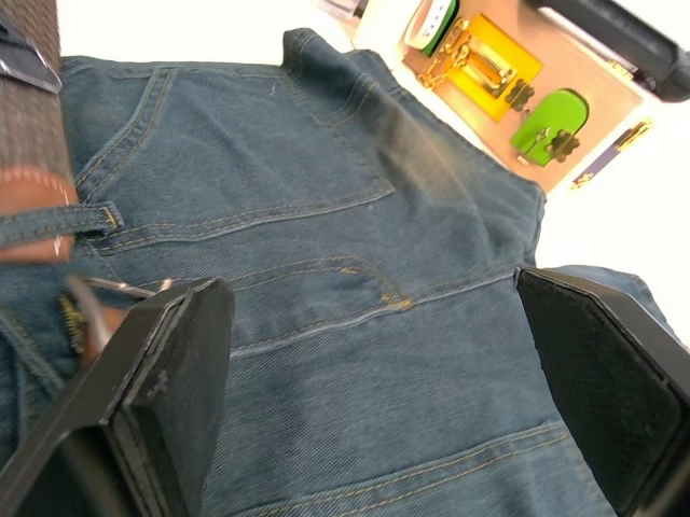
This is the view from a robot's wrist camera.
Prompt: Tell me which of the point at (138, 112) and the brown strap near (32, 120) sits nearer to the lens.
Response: It's the brown strap near (32, 120).

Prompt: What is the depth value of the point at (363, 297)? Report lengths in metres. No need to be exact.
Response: Its depth is about 0.23 m.

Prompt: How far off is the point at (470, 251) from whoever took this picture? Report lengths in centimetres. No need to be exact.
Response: It's roughly 30 cm from the lens.

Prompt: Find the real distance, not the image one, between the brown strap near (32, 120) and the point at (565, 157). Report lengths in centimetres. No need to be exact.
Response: Around 48 cm, point to point.

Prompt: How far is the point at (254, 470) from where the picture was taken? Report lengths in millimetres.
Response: 148 mm or so.

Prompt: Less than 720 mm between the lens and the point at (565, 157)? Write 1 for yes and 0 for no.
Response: 1

